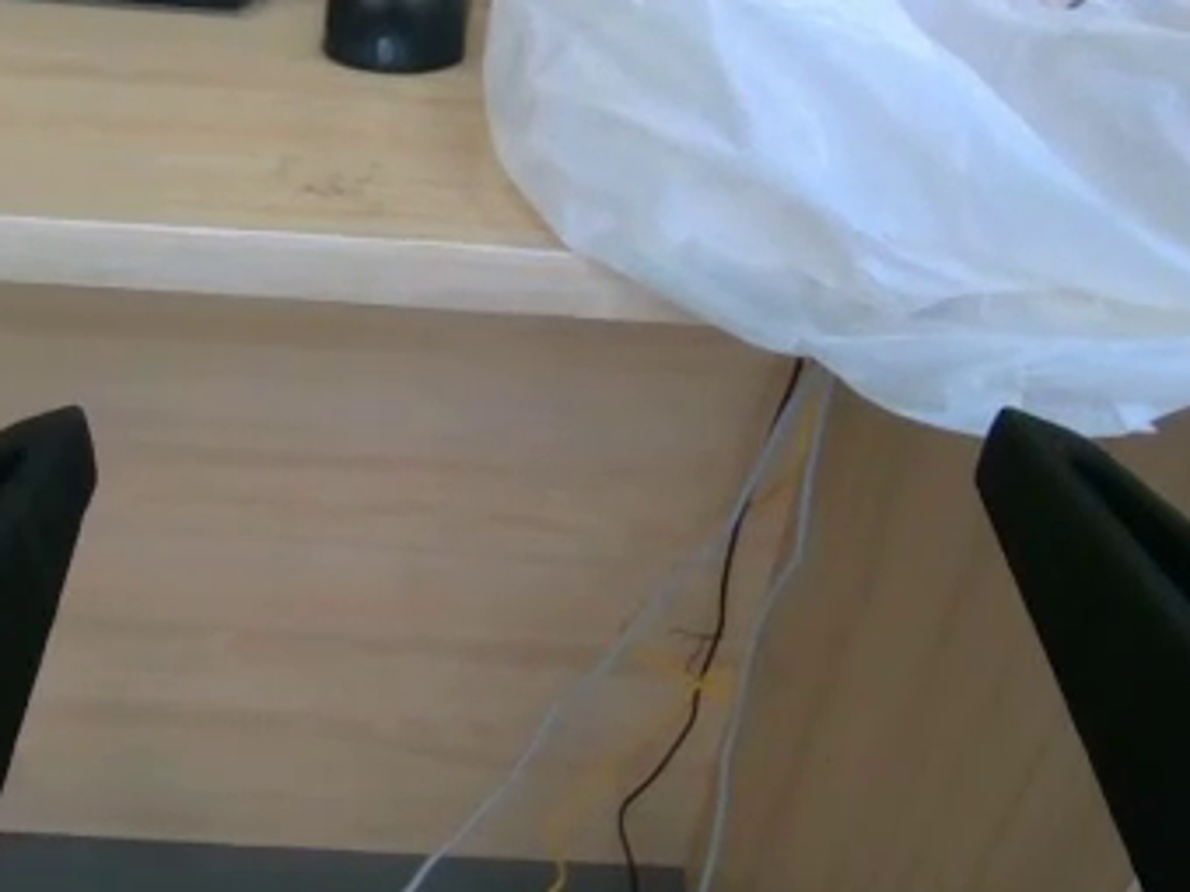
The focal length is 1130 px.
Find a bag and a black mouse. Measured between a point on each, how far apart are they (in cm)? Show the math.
Bag: pixel (995, 190), depth ≈ 22.5 cm
Black mouse: pixel (397, 29), depth ≈ 39.3 cm
Difference across the image ≈ 16.4 cm
Depth difference = 39.3 − 22.5 = 16.8 cm
Total distance = √(difference across the image² + depth difference²) = √(16.4² + 16.8²) = 23.5 cm
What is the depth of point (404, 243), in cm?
29.5
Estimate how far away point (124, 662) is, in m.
1.020
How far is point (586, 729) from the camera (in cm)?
103.1
